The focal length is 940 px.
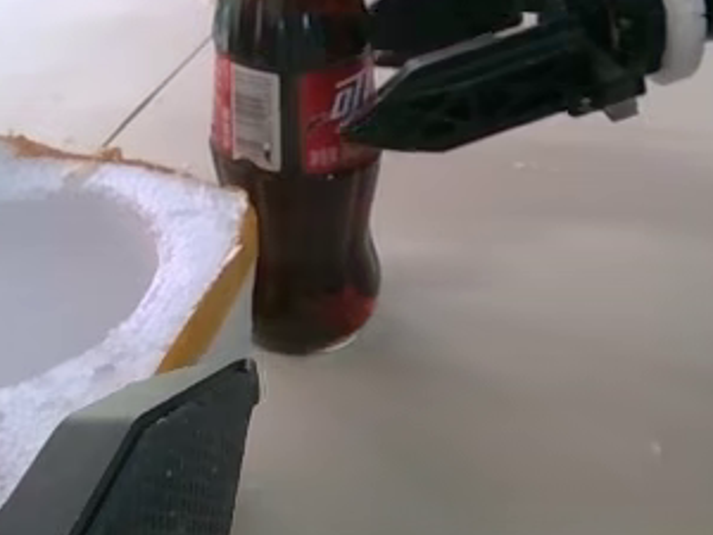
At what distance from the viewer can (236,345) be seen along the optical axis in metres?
0.228

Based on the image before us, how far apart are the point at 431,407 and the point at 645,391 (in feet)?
0.251

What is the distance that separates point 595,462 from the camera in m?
0.296

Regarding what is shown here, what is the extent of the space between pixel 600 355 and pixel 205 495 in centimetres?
27.2

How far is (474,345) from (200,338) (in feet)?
0.528

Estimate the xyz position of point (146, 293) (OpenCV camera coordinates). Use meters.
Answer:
(-0.045, 0.006, 0.215)

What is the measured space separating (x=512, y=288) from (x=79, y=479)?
0.311m

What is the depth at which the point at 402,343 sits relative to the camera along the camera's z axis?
347 mm

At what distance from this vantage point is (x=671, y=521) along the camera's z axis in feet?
0.901

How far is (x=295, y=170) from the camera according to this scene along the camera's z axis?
0.290 meters

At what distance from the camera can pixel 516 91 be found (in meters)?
0.279

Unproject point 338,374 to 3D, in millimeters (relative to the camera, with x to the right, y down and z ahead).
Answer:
(-6, 38, 333)

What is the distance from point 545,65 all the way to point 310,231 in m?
0.090

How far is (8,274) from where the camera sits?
0.235 metres

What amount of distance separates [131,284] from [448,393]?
139 millimetres

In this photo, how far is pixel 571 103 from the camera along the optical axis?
0.934 ft

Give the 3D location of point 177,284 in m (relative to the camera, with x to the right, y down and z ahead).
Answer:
(-0.038, 0.004, 0.210)

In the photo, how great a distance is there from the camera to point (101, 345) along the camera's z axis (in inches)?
7.77
